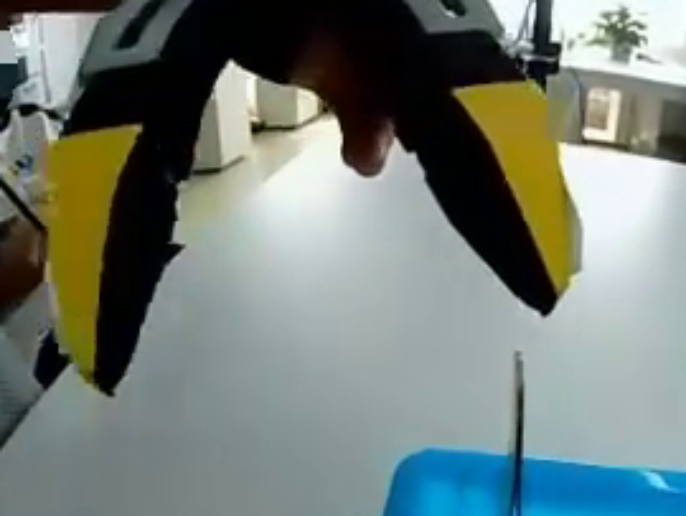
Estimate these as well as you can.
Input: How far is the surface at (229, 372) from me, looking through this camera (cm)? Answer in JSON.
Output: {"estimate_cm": 27.3}
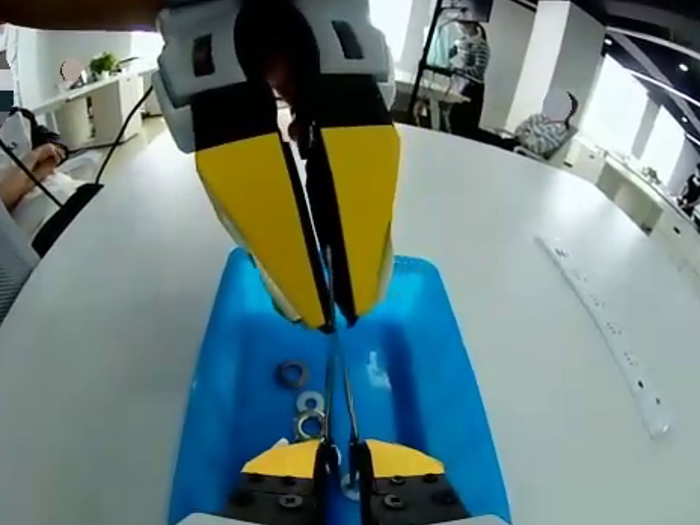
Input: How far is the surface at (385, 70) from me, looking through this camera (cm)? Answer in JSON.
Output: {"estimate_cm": 8.7}
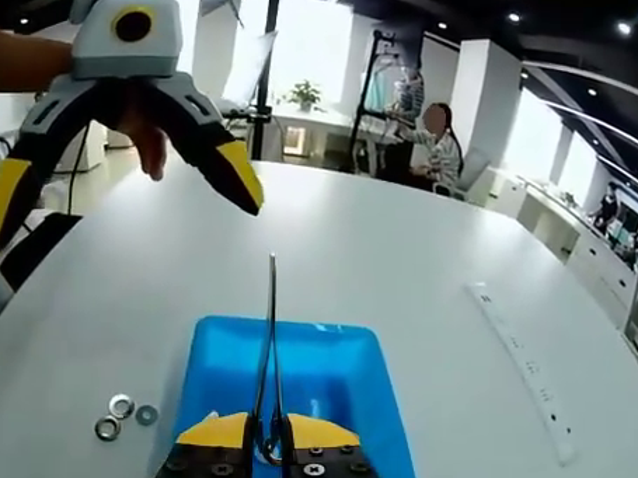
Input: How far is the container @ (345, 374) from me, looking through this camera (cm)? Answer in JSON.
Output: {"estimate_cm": 20.5}
